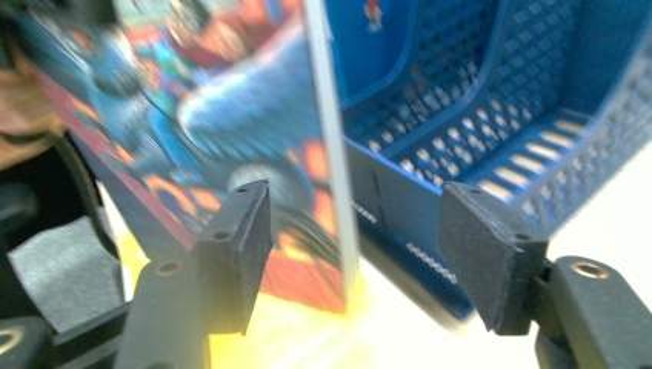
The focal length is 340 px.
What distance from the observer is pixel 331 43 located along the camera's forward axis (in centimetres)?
32.3

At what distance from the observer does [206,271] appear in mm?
71

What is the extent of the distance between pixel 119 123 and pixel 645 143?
1.346ft

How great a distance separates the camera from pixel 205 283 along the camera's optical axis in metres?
0.07

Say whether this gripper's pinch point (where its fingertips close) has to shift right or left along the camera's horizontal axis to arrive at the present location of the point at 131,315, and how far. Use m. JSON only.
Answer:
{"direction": "left", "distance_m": 0.041}

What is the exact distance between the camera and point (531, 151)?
1.047 ft

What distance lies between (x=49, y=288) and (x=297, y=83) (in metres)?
1.83

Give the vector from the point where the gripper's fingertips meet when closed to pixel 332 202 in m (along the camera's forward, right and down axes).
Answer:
(0.041, -0.005, 0.002)

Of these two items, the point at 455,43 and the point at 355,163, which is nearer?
the point at 355,163

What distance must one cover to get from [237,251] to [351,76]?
1.000 ft

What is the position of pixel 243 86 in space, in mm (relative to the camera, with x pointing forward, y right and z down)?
(140, -34, -41)

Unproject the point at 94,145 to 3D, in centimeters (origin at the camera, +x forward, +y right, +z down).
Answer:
(20.3, -14.1, -2.4)

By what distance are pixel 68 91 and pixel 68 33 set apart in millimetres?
38

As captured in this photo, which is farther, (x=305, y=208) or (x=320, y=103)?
(x=305, y=208)

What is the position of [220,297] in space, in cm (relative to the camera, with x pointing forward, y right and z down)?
(7.4, -2.3, 2.5)

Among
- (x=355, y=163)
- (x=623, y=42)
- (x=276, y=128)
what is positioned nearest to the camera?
(x=276, y=128)

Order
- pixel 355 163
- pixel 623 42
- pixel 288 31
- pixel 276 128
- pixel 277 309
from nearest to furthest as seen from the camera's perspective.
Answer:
1. pixel 288 31
2. pixel 276 128
3. pixel 277 309
4. pixel 355 163
5. pixel 623 42

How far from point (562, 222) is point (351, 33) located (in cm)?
24.5

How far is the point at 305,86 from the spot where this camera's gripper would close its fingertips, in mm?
50

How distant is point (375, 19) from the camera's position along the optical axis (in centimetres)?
33.1

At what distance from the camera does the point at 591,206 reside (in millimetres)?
266

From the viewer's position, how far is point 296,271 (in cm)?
19.0

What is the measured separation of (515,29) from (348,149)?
15.7 centimetres

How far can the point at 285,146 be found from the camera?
14.8 centimetres

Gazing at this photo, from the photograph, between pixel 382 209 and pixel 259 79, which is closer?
pixel 259 79

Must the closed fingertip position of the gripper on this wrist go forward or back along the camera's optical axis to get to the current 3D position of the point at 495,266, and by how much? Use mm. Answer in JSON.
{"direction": "back", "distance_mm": 38}

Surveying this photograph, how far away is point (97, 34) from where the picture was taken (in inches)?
6.13
